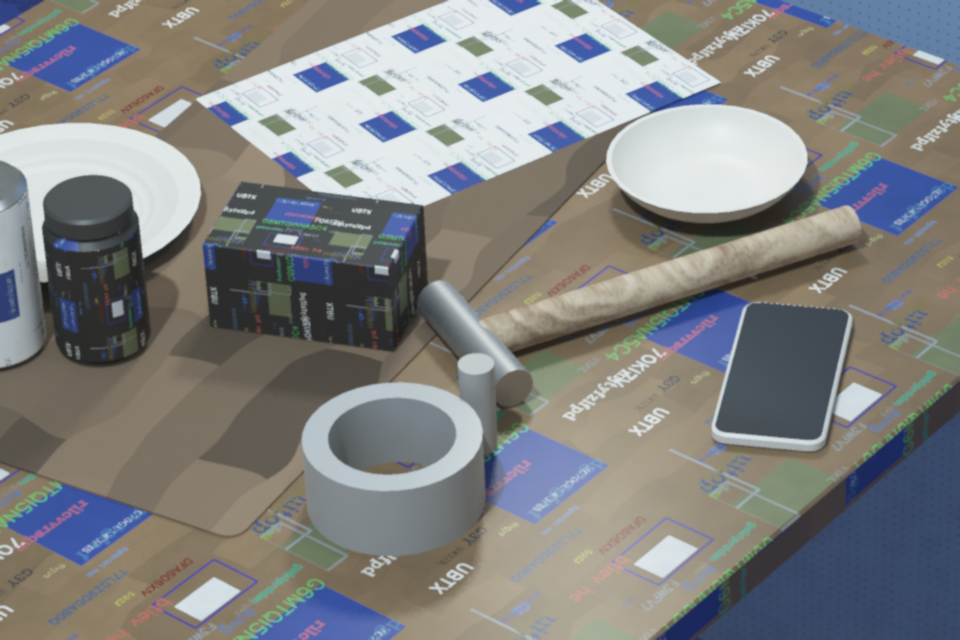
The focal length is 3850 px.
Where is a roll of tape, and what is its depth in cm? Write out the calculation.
Pixel: (398, 499)
Edges: (304, 473), (483, 465)
Size in pixels = √((483 − 304)² + (473 − 465)²) = 179 px
Actual size ≈ 10.5 cm
Distance from the camera = focal length × actual size / size in pixels = 3850 × 10.5 / 179 = 225.8 cm
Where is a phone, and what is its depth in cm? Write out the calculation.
Pixel: (782, 377)
Edges: (728, 364), (837, 388)
Size in pixels = √((837 − 728)² + (388 − 364)²) = 112 px
Actual size ≈ 7.1 cm
Distance from the camera = focal length × actual size / size in pixels = 3850 × 7.1 / 112 = 244.1 cm
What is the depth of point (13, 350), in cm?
240.6
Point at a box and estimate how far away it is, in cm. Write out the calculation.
Pixel: (316, 266)
Edges: (203, 252), (427, 280)
Size in pixels = √((427 − 203)² + (280 − 252)²) = 226 px
Actual size ≈ 14.7 cm
Distance from the camera = focal length × actual size / size in pixels = 3850 × 14.7 / 226 = 250.4 cm
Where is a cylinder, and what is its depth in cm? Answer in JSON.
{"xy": [480, 394], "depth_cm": 230.0}
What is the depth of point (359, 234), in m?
2.410
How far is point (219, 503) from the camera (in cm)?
229.4
